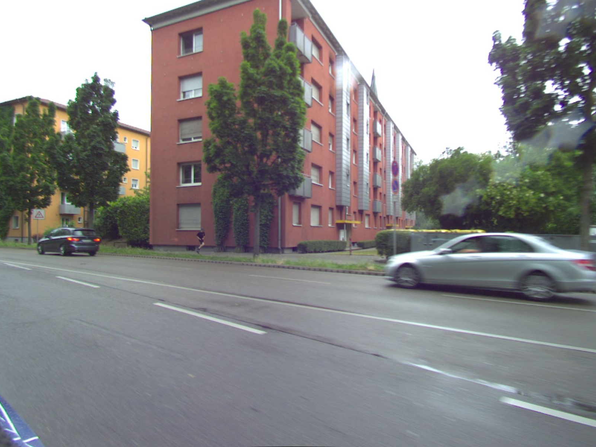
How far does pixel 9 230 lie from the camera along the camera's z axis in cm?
4118

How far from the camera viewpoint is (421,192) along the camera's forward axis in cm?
2461

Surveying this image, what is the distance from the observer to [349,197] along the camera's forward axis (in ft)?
97.9

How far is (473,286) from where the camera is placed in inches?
331

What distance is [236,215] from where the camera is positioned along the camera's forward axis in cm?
2177

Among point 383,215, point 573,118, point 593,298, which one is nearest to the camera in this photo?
point 593,298

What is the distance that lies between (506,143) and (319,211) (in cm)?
1975

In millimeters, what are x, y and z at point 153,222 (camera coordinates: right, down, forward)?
(-9709, -62, 24827)

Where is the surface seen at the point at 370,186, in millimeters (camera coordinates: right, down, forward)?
(7436, -3719, 38339)

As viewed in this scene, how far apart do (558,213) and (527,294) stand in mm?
14161

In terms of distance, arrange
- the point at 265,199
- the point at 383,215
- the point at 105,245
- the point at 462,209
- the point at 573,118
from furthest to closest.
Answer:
the point at 383,215
the point at 462,209
the point at 105,245
the point at 265,199
the point at 573,118

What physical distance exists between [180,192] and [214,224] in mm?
3410

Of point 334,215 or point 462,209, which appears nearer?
point 462,209

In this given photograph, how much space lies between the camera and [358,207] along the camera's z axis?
33947 millimetres

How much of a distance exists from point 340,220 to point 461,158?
978 cm

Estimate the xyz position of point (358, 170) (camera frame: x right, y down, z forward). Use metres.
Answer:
(5.55, -4.76, 34.05)

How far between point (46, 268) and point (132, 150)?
42.8 metres

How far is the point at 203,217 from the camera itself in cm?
2304

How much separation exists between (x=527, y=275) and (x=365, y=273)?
5.61 metres

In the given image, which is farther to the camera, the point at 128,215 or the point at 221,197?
the point at 128,215

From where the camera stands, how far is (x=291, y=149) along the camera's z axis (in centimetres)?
1559

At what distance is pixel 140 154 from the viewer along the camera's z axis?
177ft
